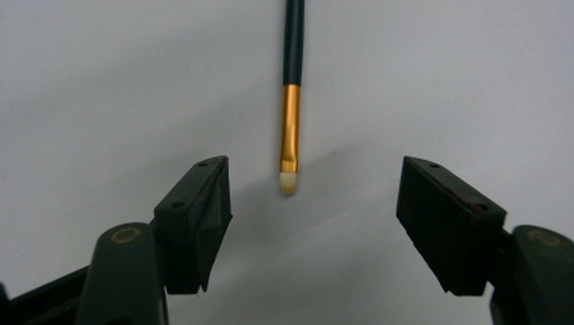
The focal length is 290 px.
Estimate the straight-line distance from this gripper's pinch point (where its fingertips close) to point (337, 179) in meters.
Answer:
0.02

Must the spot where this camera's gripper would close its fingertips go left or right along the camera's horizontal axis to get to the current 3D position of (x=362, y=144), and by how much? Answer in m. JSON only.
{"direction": "right", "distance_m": 0.022}

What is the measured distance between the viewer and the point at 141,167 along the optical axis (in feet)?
0.40

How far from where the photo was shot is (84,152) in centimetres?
12.1

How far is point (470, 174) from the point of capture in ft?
0.42

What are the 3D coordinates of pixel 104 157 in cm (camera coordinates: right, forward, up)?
(-7.6, 12.1, 0.2)

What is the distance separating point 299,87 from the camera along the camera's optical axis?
0.396ft

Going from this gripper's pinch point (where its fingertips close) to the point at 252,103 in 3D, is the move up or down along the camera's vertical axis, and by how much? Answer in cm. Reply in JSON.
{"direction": "up", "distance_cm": 3.2}

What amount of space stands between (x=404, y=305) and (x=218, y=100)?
4.65 inches

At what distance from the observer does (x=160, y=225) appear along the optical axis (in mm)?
67

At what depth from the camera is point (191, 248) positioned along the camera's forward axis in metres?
0.07

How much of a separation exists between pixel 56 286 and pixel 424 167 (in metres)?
0.09

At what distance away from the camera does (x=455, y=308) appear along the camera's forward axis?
0.418 ft

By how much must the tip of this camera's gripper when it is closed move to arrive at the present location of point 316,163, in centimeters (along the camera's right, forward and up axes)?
(0.3, 1.1, 0.7)

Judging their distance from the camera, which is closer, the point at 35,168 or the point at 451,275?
the point at 451,275

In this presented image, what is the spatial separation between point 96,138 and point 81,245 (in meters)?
0.04

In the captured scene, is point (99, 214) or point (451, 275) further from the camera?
point (99, 214)

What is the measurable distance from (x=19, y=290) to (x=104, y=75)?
9.4 cm

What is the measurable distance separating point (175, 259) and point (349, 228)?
0.254 ft

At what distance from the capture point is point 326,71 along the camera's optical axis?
0.411 ft

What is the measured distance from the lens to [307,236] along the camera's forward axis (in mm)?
124

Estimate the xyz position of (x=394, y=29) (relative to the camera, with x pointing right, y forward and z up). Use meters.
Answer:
(0.046, 0.126, 0.058)

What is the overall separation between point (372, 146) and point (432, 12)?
64mm

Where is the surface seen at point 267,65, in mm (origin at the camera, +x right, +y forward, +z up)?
(-9, 124, 41)
